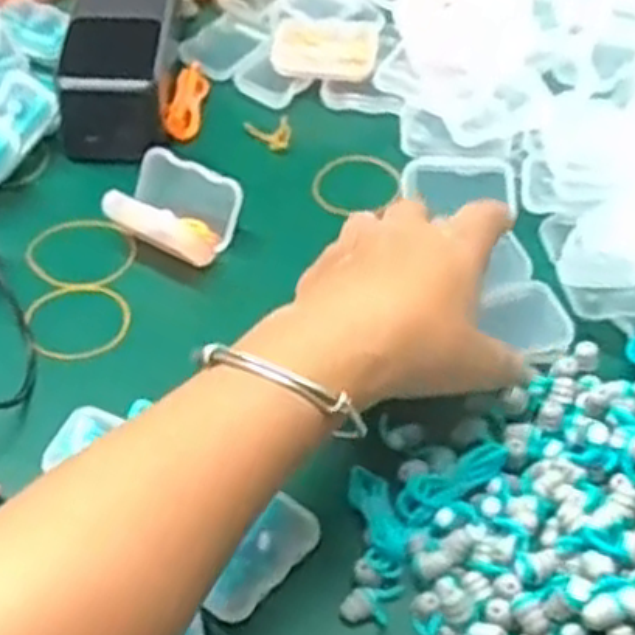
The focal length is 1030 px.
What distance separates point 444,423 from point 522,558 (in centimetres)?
8.7

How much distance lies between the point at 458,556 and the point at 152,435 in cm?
14.5

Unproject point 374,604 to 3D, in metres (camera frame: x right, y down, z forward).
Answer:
(0.022, 0.107, 0.377)

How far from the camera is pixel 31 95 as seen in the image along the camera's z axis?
532 mm

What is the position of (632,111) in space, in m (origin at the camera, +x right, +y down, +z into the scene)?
(0.151, -0.098, 0.530)

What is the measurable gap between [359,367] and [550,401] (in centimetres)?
13.1

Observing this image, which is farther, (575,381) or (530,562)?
(575,381)

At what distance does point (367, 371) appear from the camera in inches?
13.77

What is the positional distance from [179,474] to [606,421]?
208 mm

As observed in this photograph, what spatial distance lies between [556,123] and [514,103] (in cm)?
2.5

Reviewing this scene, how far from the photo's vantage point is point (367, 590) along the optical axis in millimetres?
383

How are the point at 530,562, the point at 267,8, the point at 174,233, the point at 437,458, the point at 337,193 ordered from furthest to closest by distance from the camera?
1. the point at 267,8
2. the point at 337,193
3. the point at 174,233
4. the point at 437,458
5. the point at 530,562

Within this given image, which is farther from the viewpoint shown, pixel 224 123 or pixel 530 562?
pixel 224 123

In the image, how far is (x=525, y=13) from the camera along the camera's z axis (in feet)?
1.983

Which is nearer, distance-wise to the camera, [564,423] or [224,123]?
[564,423]

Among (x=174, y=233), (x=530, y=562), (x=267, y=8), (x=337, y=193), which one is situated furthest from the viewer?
(x=267, y=8)

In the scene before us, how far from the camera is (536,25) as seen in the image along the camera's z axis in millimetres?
588

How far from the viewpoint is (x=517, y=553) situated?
0.368 m

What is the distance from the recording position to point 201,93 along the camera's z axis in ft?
1.869

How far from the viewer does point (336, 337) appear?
13.86 inches

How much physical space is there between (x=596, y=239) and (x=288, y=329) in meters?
0.178

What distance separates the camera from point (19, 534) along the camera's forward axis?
0.261 metres

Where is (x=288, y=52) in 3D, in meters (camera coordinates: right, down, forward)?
(-0.017, -0.144, 0.583)
